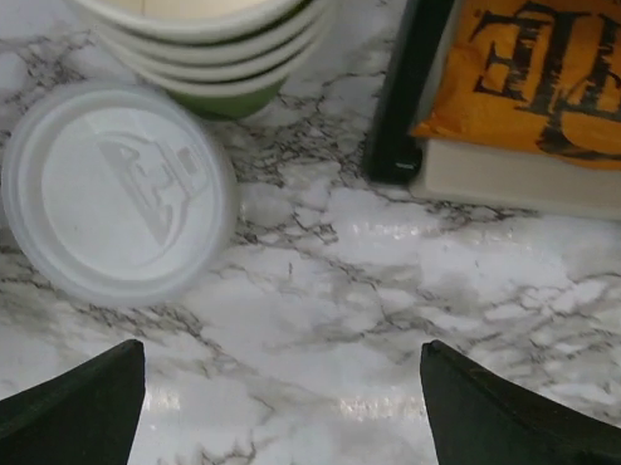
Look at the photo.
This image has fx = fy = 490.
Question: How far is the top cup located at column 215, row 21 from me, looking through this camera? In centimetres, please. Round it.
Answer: Looks like 11 cm.

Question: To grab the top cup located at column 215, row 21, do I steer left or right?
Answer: I'm going with left.

